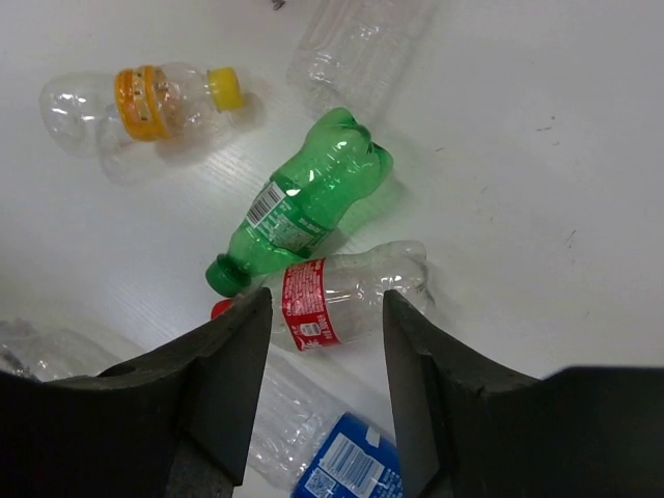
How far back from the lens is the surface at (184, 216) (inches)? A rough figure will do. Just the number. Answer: 13
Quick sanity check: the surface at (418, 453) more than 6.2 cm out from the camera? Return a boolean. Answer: true
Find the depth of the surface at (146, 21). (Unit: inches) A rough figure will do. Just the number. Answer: 15
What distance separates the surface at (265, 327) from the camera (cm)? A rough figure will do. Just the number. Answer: 14
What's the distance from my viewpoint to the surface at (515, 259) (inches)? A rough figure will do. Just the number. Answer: 12
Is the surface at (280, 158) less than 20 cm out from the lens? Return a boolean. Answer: false
